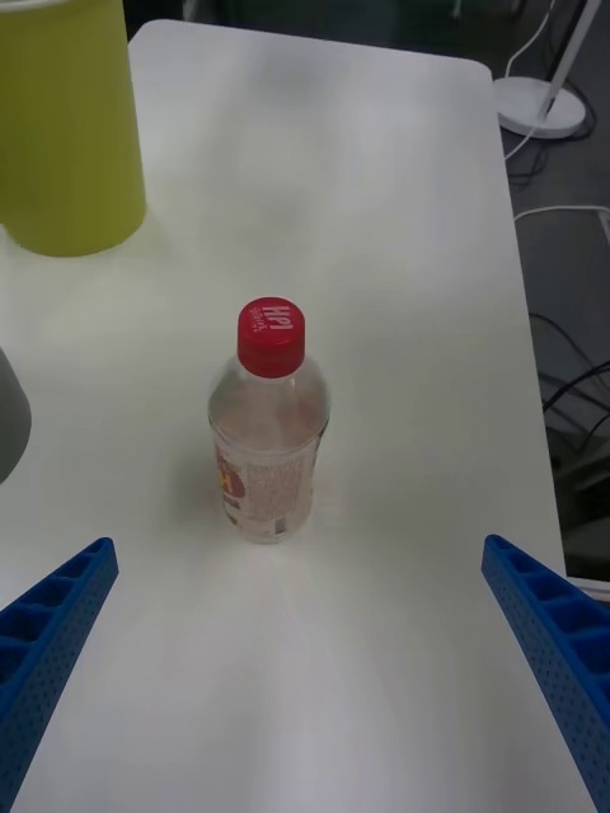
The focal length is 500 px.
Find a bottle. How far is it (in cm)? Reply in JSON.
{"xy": [267, 435], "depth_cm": 25.6}
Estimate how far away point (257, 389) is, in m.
0.241
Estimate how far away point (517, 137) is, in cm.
218.5
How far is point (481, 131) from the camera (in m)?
0.728
